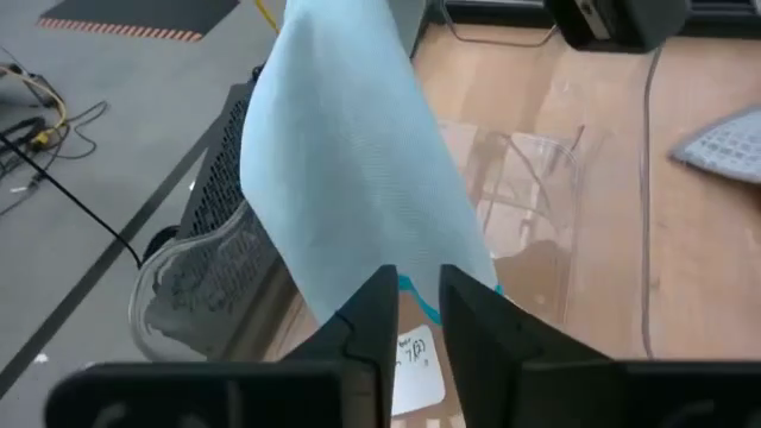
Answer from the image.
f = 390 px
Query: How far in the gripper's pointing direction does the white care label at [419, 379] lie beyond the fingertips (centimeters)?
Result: 6.3
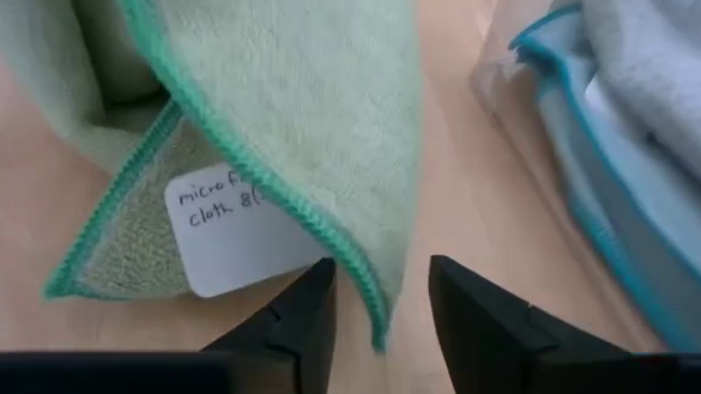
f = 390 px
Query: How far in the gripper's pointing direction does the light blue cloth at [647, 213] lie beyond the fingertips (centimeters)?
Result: 4.1
